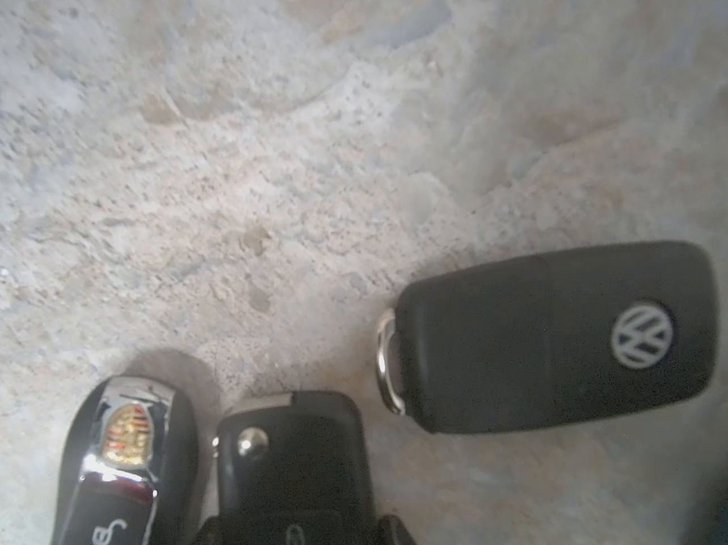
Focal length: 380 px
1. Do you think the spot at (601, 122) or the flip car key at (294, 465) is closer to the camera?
the flip car key at (294, 465)
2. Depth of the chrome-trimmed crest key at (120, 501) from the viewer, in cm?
7.4 centimeters
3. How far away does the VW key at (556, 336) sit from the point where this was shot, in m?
0.084 meters
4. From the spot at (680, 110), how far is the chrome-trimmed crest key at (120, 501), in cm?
15.8 centimeters
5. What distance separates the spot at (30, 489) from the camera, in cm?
8.4 centimeters
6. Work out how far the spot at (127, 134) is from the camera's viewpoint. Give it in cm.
8.9 centimeters
